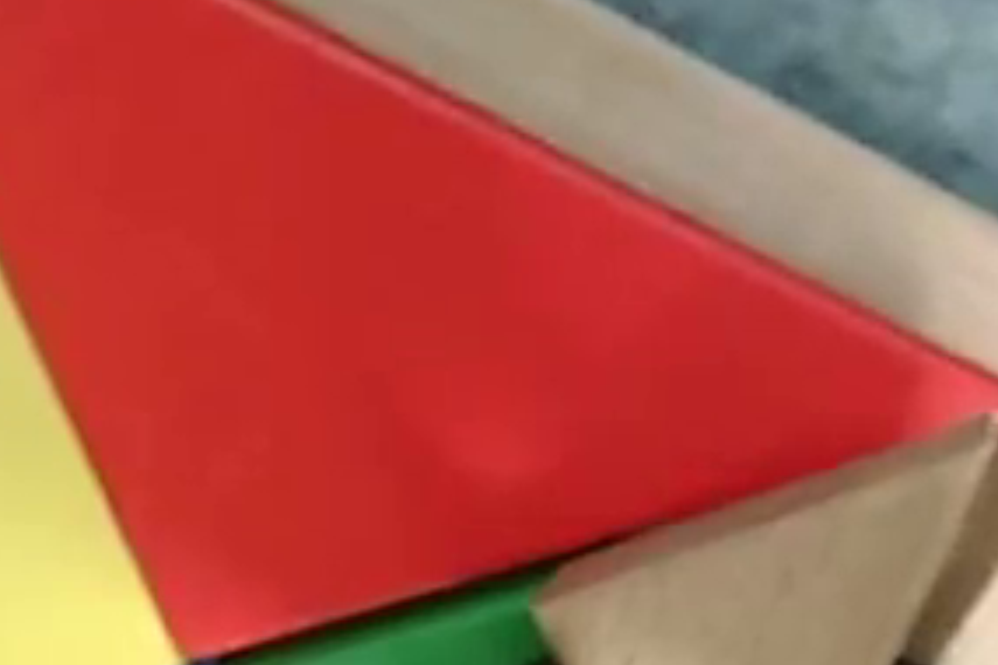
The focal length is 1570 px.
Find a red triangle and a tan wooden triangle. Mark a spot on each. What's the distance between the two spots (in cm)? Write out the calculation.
Red triangle: pixel (376, 358), depth ≈ 11.5 cm
Tan wooden triangle: pixel (726, 642), depth ≈ 11.2 cm
Difference in the image plane ≈ 3.3 cm
Depth difference = 11.5 - 11.2 = 0.3 cm
Straight-line distance = sqrt(difference in the image plane^2 + depth difference^2) = sqrt(3.3^2 + 0.3^2) = 3.3 cm
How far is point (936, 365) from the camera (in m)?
0.12
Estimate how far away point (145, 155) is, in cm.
11.1
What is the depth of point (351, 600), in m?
0.12
